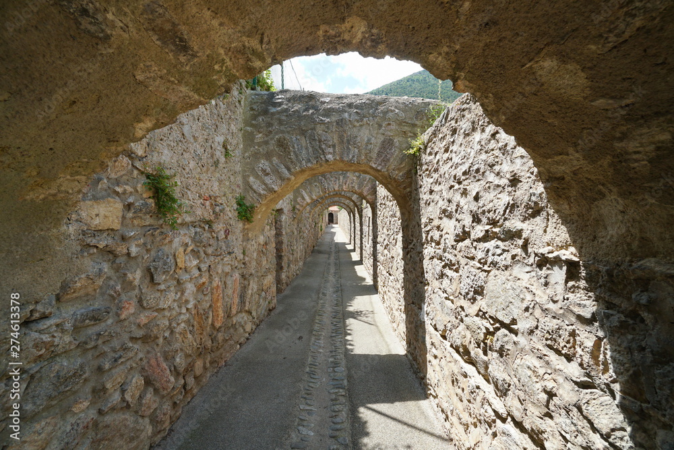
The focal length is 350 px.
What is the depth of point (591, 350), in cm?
168.6
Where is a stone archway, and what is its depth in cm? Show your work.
Location: (341, 148)
Endpoints: (276, 93), (424, 372)
Size in pixels = sqrt((424 - 276)^2 + (372 - 93)^2) = 316 px
Real size ≈ 373.7 cm
Depth = focal length * real size / size in pixels = 350 * 373.7 / 316 = 413.9 cm
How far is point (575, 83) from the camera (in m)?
1.421
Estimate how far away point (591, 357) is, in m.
1.687
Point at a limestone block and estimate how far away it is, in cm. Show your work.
Location: (52, 384)
Endpoints: (21, 406), (86, 361)
Size in pixels = sqrt((86 - 21)^2 + (406 - 361)^2) = 79 px
Real size ≈ 43.4 cm
Depth = focal length * real size / size in pixels = 350 * 43.4 / 79 = 192.3 cm
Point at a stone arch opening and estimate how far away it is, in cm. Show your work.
Location: (409, 238)
Endpoints: (326, 163), (425, 372)
Size in pixels = sqrt((425 - 326)^2 + (372 - 163)^2) = 231 px
Real size ≈ 267.2 cm
Depth = focal length * real size / size in pixels = 350 * 267.2 / 231 = 404.8 cm
